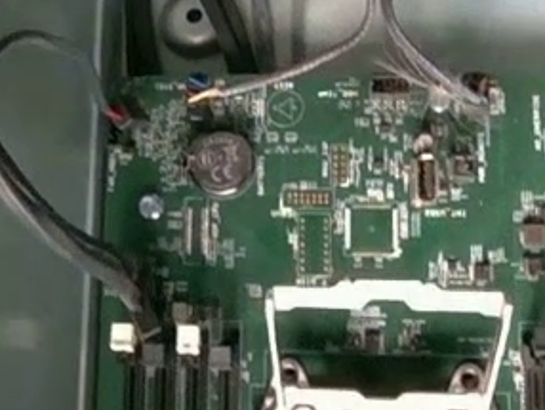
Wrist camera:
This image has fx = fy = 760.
Question: Find the depth of pixel (x=60, y=52). (Unit: mm) Return JSON.
Answer: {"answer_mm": 210}

Question: Check which of pixel (x=37, y=178) and pixel (x=322, y=155) is farther from the camera. Return JSON.
Answer: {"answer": "pixel (x=322, y=155)"}

Question: What's the camera depth reading for pixel (x=233, y=307) in mm? Return JSON.
Answer: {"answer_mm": 246}

Question: Pixel (x=159, y=262) closer than 100 mm to the lens? Return JSON.
Answer: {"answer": false}

Question: Pixel (x=223, y=102) is how far from the camera in mm? Return JSON.
Answer: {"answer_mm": 247}

Question: Tell me the distance between pixel (x=223, y=102) and pixel (x=233, y=307). (Unit: mm) Return JSON.
Answer: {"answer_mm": 66}

Question: So how far away from us is pixel (x=393, y=29) in this picture in mm? Return JSON.
Answer: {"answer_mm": 186}

